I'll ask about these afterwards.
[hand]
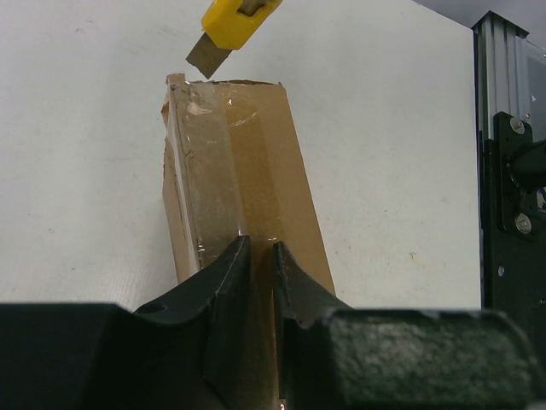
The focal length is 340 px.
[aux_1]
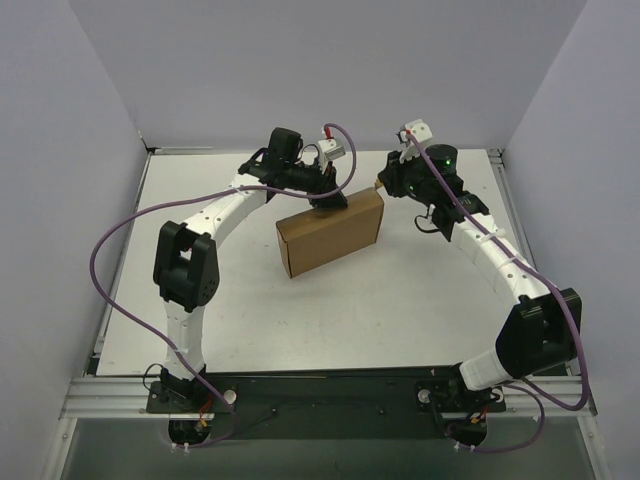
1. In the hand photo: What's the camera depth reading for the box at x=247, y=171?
Roughly 16.1 centimetres from the viewpoint.
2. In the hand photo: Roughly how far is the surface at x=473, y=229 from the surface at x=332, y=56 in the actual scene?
Roughly 29.4 centimetres in a straight line.
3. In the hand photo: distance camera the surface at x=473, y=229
Depth: 44.0 centimetres.
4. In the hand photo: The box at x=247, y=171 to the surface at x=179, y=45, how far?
Best guess: 28.5 centimetres.
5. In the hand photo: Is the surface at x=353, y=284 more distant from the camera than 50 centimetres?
No
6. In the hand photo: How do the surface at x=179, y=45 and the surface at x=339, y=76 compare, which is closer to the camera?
It looks like the surface at x=179, y=45 is nearer.
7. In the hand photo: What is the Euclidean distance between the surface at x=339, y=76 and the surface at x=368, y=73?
They're about 4.9 centimetres apart.
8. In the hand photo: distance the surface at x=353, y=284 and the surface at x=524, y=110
Estimated: 44.2 centimetres.
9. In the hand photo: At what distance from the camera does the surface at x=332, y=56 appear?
Somewhere near 44.1 centimetres.
